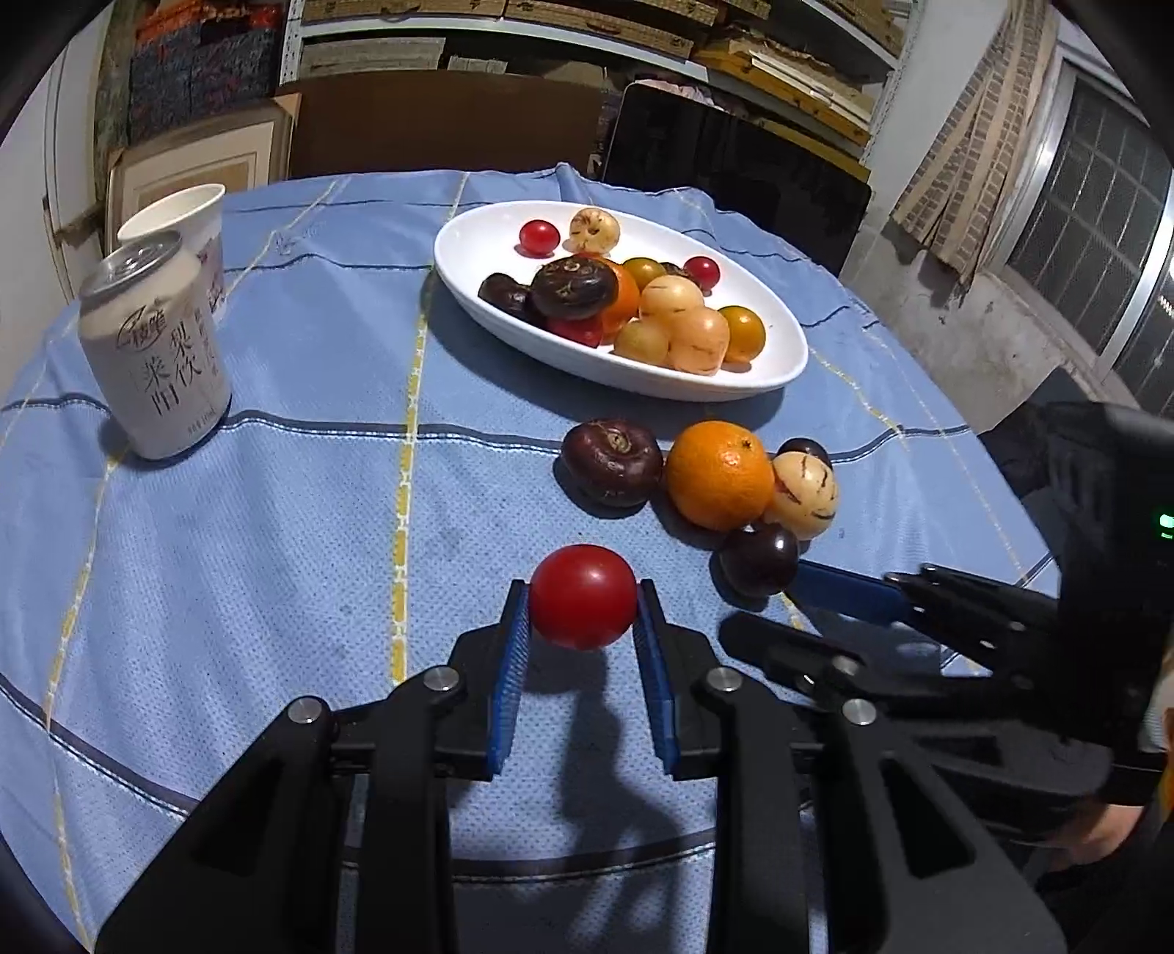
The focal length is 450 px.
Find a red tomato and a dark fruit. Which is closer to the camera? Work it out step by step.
Red tomato: at (585, 588), depth: about 10.5 cm
Dark fruit: at (613, 461), depth: about 17.4 cm
Comparison: 10.5 < 17.4
Closer: red tomato
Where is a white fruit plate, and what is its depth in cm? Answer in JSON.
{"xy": [478, 243], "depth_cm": 27.8}
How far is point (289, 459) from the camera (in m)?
0.160
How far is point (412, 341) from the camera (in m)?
0.222
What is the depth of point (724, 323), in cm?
22.2
